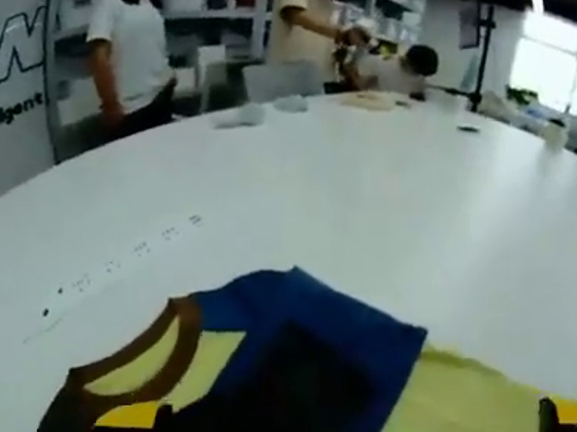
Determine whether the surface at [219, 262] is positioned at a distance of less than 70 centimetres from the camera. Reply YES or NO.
YES
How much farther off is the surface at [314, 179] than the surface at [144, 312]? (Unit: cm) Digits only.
24.5
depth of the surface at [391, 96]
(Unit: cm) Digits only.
145.3
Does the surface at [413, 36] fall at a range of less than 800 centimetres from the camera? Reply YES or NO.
YES
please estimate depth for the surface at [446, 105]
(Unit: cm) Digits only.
151.3
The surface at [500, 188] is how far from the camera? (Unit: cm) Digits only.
53.0
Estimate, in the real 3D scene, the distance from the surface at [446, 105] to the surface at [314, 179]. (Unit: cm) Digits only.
140.8
